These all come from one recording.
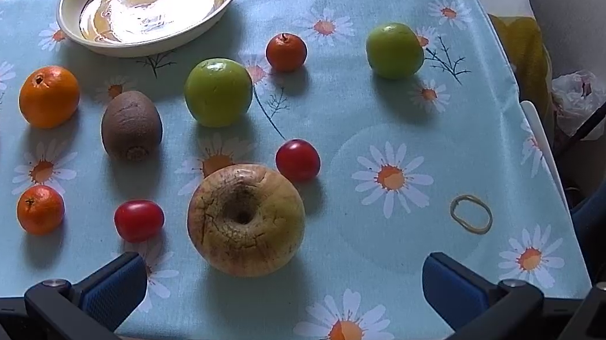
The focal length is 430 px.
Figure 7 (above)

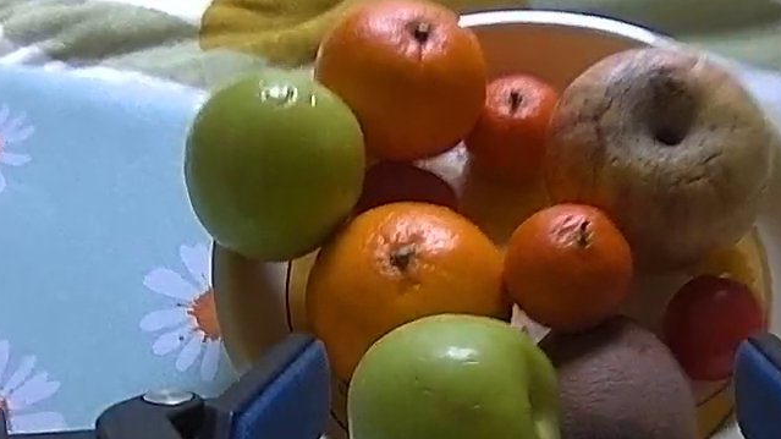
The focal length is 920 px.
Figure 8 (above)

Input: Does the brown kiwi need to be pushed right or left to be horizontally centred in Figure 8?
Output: left
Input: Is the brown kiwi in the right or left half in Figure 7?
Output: left
